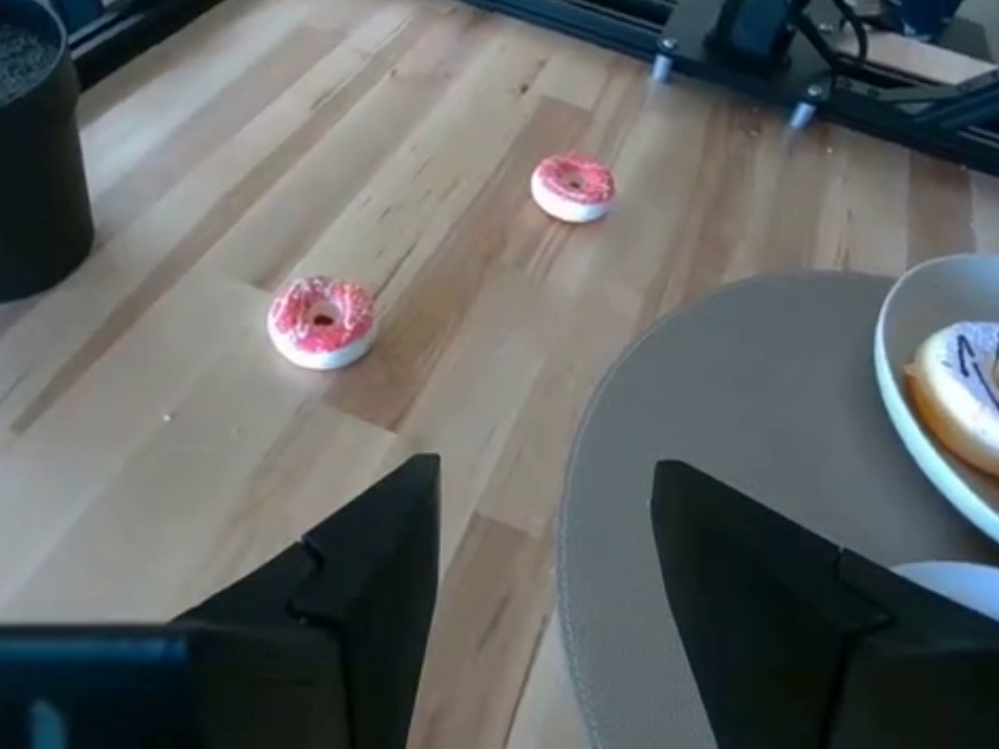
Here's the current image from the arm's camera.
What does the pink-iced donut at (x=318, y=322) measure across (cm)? 4.9
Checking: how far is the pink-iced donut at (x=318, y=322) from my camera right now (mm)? 331
